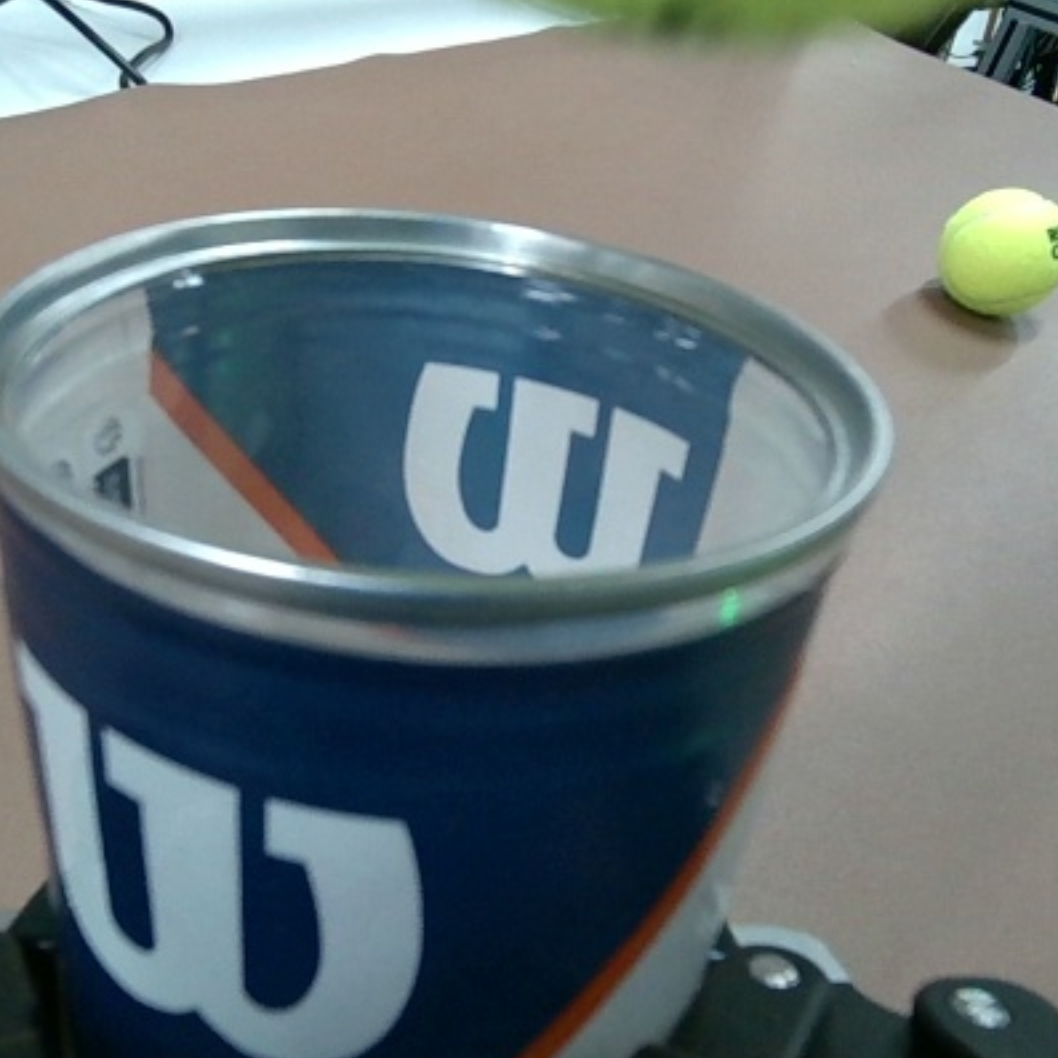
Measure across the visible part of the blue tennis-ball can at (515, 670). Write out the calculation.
Physical size ≈ 6.8 cm
Opposite edges: (17, 670), (798, 670)
Apparent size = 798 - 17 = 781 px
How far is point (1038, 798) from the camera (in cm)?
32.5
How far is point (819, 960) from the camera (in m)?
0.113
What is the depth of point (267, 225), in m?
0.131
